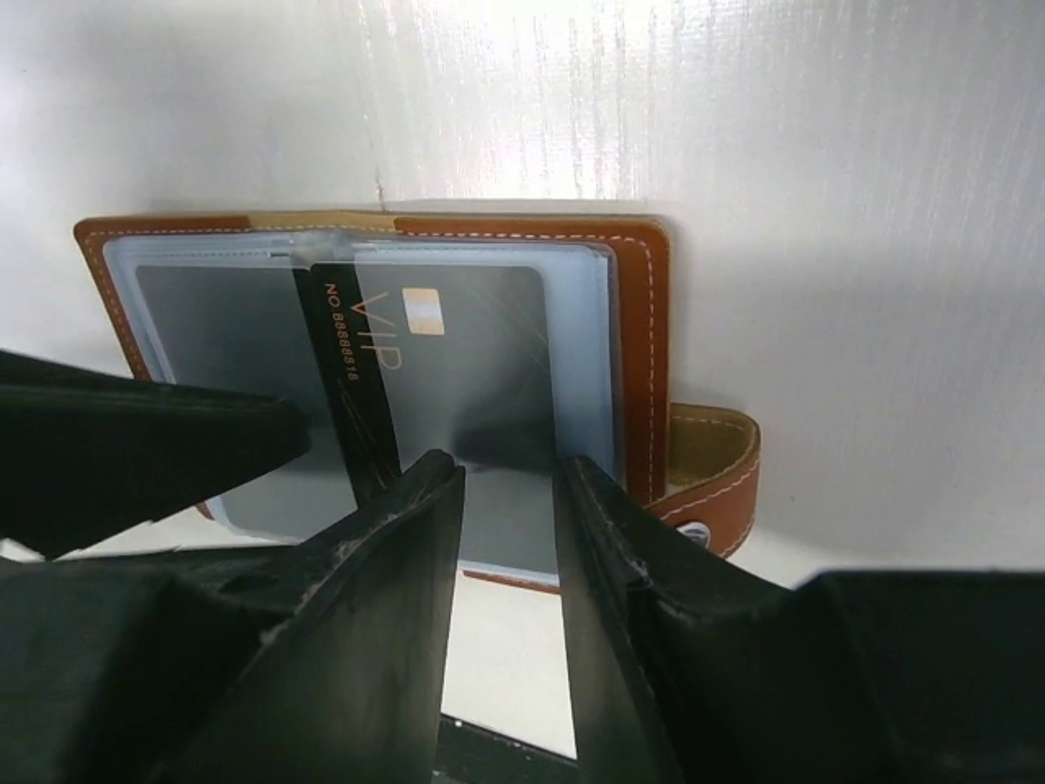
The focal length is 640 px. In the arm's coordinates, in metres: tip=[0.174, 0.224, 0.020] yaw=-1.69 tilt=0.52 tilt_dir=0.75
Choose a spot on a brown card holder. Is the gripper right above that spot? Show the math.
Brown card holder: at (694, 449)
Going straight down, the gripper lands at: (515, 457)
Offset right in the picture ~ 0.040 m
Offset up in the picture ~ 0.009 m
Picture right, in the arm's axes = (cos(yaw), sin(yaw)) = (cos(-1.69), sin(-1.69)) = (-0.119, -0.993)
Picture up, in the arm's axes = (-sin(yaw), cos(yaw)) = (0.993, -0.119)
Move = offset right * picture right + offset up * picture up = 0.040 * (-0.119, -0.993) + 0.009 * (0.993, -0.119) = (0.004, -0.041) m
Target = tip + move = (0.174, 0.224) + (0.004, -0.041) = (0.178, 0.183) m
Distance to move = sqrt(0.004**2 + (-0.041)**2) = 0.041 m
Lined up (within 0.02 m)? 0.041 >= 0.02, so no
